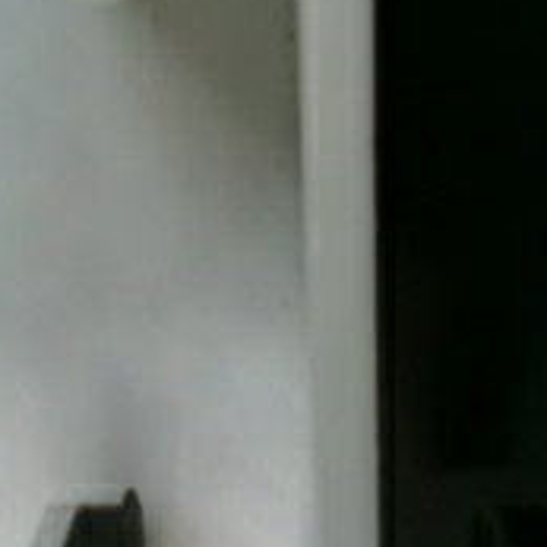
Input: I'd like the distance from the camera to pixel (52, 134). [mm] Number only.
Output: 78
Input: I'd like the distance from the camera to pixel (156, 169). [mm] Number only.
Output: 80
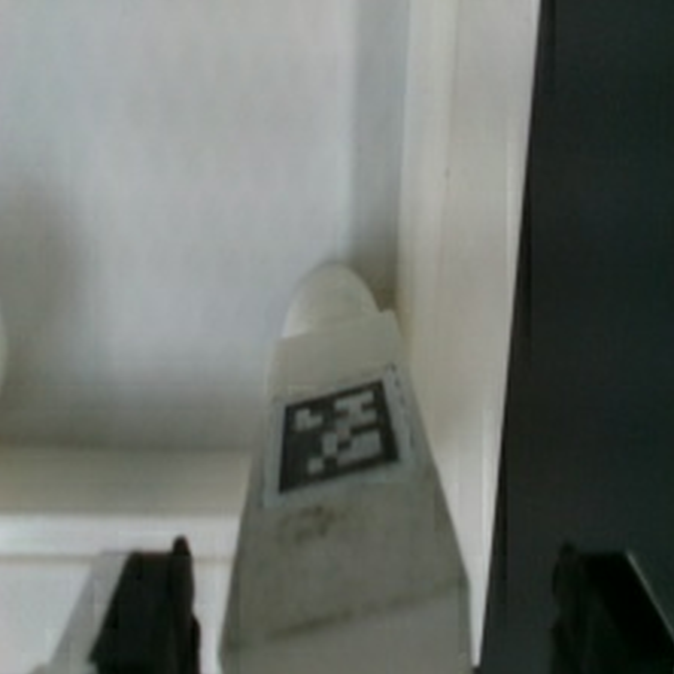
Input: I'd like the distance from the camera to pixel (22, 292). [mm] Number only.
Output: 143
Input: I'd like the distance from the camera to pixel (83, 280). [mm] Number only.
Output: 144
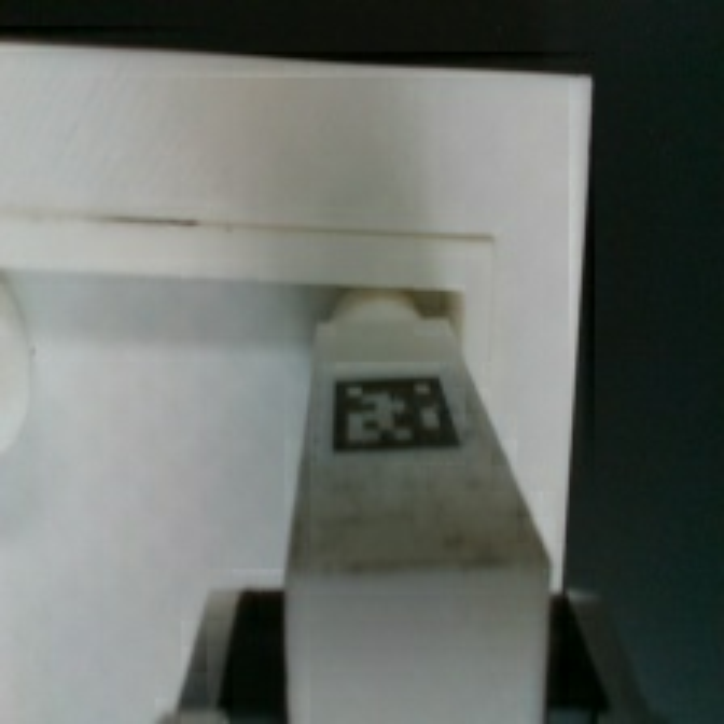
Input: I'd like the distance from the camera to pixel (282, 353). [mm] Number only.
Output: 144
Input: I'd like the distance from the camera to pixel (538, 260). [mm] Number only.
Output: 116
